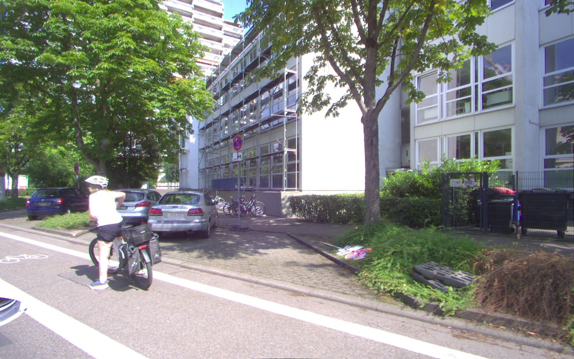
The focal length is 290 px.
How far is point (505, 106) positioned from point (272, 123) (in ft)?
40.1

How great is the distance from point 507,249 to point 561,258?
3.29 feet

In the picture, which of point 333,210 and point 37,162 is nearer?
point 333,210

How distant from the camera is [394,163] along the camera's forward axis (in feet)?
63.2

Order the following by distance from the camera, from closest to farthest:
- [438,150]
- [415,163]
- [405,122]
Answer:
[415,163] < [438,150] < [405,122]

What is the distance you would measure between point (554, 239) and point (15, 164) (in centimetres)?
3092

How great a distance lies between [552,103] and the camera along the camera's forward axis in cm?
1452

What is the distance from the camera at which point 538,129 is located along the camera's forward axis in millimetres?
13746

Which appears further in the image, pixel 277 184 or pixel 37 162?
pixel 37 162

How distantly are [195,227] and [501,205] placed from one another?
9.43m

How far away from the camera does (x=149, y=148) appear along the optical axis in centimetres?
1929

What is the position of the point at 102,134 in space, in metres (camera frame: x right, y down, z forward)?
(-8.36, -2.18, 13.31)

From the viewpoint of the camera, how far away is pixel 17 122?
2062 cm

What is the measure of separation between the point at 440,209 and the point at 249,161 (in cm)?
1452

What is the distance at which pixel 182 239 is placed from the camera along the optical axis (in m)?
8.95

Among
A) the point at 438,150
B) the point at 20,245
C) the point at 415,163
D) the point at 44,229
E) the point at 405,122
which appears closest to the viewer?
the point at 20,245

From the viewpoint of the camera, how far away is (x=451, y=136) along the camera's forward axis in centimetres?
1590

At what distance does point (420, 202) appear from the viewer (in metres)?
10.3

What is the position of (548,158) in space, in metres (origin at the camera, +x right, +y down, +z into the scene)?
(12.14, -1.20, 13.66)

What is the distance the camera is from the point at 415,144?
17709 millimetres

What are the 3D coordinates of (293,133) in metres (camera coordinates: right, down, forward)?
(0.32, -2.74, 16.42)

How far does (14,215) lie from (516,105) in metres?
25.6
